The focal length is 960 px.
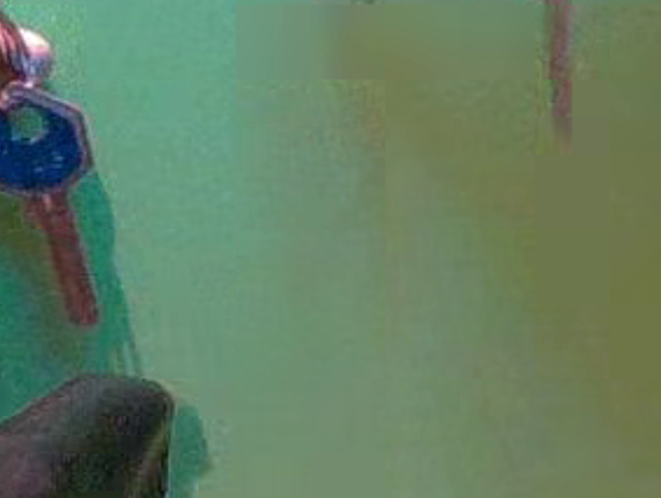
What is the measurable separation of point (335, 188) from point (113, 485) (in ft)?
0.515

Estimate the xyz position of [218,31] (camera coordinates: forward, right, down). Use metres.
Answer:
(0.218, -0.025, -0.048)

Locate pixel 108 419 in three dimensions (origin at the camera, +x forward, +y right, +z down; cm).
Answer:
(8.8, -2.0, 1.6)

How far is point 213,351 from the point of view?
23.5 centimetres

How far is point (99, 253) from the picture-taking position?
219 millimetres

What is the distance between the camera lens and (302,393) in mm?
247

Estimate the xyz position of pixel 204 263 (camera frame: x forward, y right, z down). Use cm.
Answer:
(22.9, -3.0, 0.4)

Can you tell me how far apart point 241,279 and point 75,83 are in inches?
2.31

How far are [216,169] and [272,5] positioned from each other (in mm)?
39

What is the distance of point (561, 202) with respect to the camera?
25.9 centimetres

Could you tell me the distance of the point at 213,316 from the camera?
0.233 meters

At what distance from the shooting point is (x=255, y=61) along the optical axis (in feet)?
0.728

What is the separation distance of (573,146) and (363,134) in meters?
0.061

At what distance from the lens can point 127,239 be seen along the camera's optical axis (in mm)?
221

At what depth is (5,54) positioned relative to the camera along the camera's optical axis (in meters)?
0.186

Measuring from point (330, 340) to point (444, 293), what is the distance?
3.4cm

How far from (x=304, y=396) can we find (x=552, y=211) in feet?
0.277

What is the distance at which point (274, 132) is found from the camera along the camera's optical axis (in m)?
0.227
